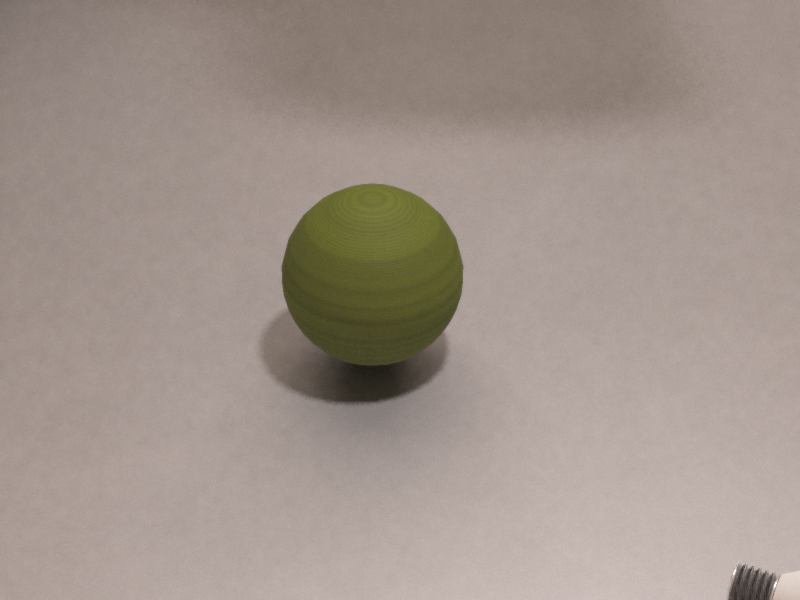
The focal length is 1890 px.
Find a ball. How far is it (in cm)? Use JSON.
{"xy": [372, 274], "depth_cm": 56.2}
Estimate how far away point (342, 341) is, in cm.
57.3
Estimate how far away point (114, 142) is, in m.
0.710
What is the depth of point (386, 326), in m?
0.568
